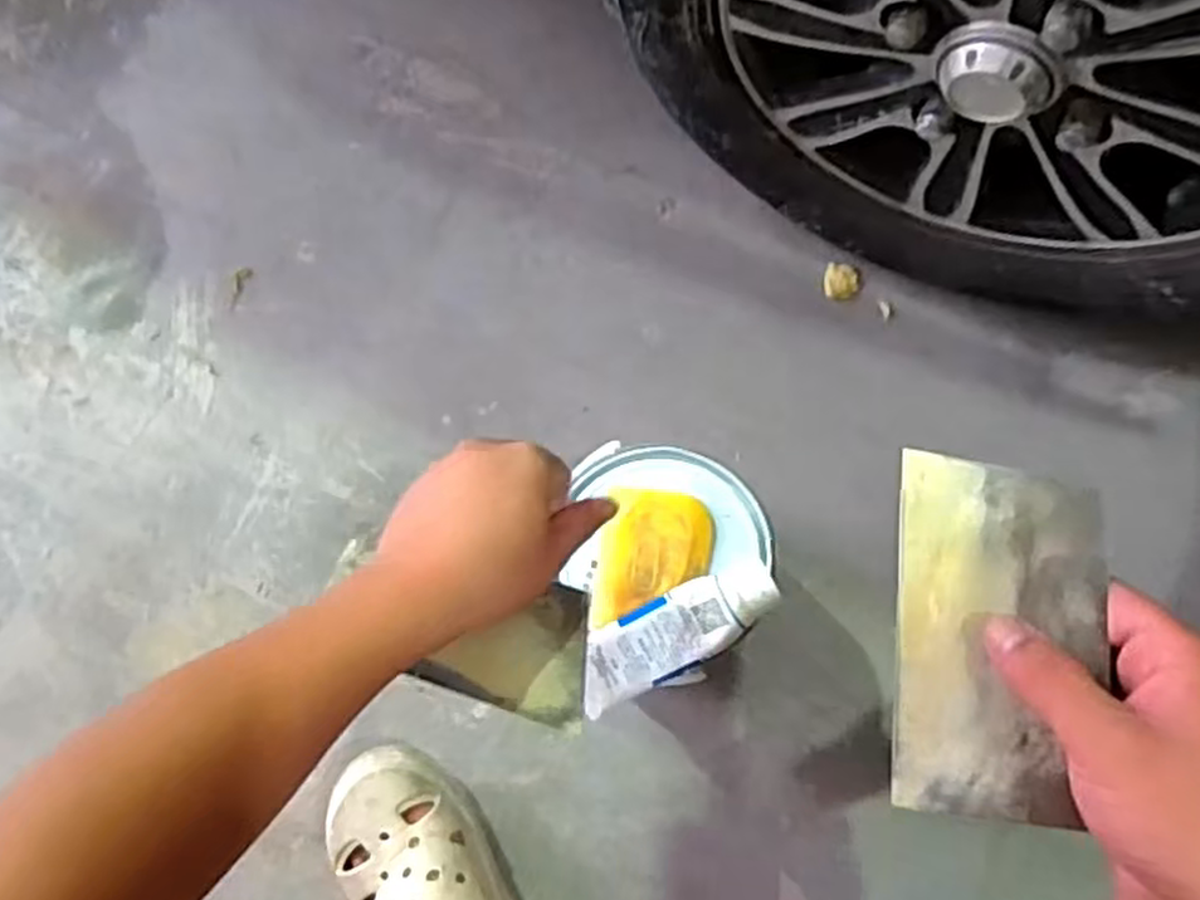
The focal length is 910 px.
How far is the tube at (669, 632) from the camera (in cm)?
57.8
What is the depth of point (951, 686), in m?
0.370
